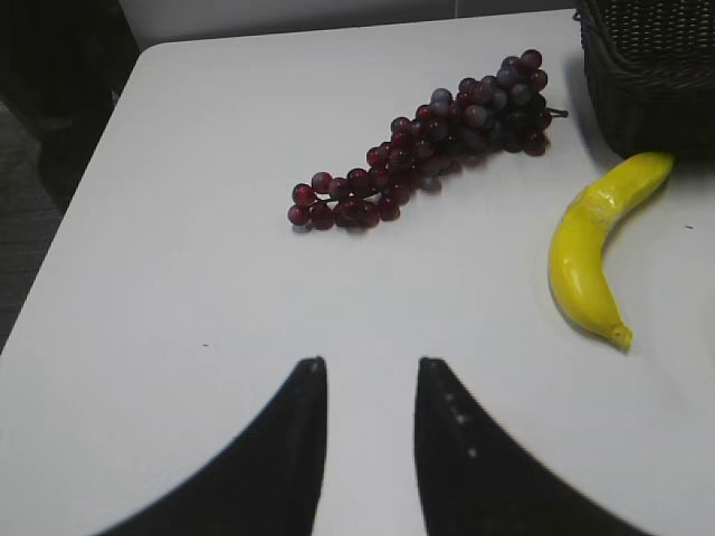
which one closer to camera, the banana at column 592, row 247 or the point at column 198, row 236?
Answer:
the banana at column 592, row 247
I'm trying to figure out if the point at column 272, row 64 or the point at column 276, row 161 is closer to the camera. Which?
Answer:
the point at column 276, row 161
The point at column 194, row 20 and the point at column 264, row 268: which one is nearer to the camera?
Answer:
the point at column 264, row 268
